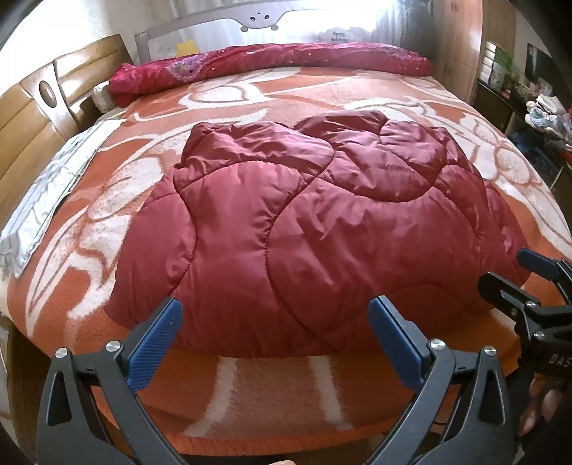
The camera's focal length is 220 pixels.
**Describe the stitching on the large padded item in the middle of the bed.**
Curved quilting seams

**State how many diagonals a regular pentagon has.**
Five diagonals

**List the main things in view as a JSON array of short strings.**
["dark red quilted padded item", "orange and white patterned blanket", "rolled red floral textile", "pale grey headboard", "brown padded panel", "pale cloth", "pile of crumpled items", "black gripper with blue pads"]

**Find the distance between pixel (87,205) and the camera.**
Close to 381 millimetres.

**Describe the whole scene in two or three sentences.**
A bulky dark red quilted padded item lies in the middle of a bed covered with an orange and white patterned blanket. A rolled red floral textile lies along the far end of the bed, near a pale headboard. Black gripper parts with blue pads reach in from the bottom and right edges.

